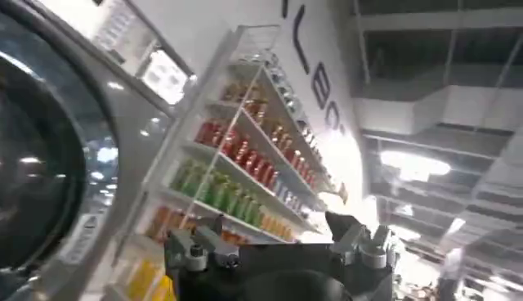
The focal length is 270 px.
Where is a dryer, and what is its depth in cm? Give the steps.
Position in the image: (84, 123)
Opposite edges: (85, 40), (85, 285)
Size in pixels = 285 - 40 = 245 px
Actual size: about 48.4 cm
Depth = focal length * actual size / size in pixels = 270 * 48.4 / 245 = 53.3 cm
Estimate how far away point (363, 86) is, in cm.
514.1
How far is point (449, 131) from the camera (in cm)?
574.1
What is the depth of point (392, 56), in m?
4.950
